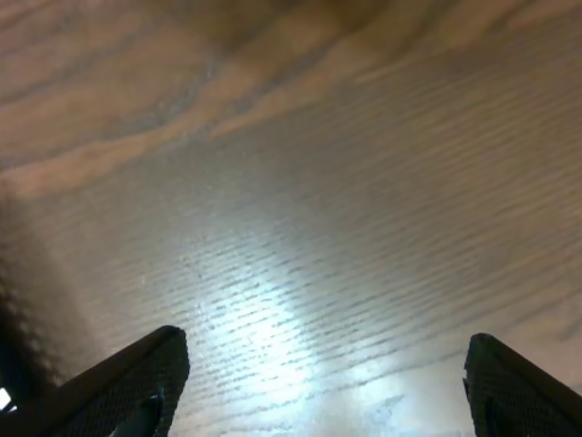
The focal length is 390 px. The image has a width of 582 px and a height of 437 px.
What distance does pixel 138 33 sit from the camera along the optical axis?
185 mm

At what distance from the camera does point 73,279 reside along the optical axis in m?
0.220

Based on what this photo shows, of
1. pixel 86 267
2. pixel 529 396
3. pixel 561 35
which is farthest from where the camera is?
pixel 86 267

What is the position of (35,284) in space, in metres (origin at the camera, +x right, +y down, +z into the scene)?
(-0.136, 0.035, 0.222)

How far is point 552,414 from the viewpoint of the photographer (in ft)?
0.189

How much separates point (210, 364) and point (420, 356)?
122mm

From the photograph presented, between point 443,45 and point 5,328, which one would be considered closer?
point 443,45

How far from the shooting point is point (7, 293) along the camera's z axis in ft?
0.734

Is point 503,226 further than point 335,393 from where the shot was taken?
No

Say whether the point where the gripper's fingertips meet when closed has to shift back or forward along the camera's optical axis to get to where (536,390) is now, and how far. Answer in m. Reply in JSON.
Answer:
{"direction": "back", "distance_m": 0.032}

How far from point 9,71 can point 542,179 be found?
0.265 meters

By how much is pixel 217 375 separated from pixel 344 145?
5.95 inches

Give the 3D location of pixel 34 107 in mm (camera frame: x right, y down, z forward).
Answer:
(-121, -53, 196)

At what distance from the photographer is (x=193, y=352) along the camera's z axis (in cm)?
23.0

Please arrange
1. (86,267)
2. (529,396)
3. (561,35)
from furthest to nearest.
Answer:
(86,267)
(561,35)
(529,396)

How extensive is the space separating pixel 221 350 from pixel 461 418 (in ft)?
0.507

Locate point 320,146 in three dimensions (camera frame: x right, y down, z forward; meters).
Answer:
(0.015, -0.036, 0.194)

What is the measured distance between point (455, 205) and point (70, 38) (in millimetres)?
201

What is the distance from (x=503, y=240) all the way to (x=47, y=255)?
0.797ft

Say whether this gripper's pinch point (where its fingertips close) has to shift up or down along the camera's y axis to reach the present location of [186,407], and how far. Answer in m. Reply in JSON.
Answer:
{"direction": "down", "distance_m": 0.078}

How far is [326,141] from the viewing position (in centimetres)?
19.4

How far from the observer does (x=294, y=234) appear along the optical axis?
208 mm

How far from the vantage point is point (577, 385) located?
0.746 ft

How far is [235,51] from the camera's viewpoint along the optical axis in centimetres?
18.4

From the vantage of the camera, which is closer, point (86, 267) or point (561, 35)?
point (561, 35)

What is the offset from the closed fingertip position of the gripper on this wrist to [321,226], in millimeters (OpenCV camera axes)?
(9, -30, 111)

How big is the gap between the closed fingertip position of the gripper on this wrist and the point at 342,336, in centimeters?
13.5
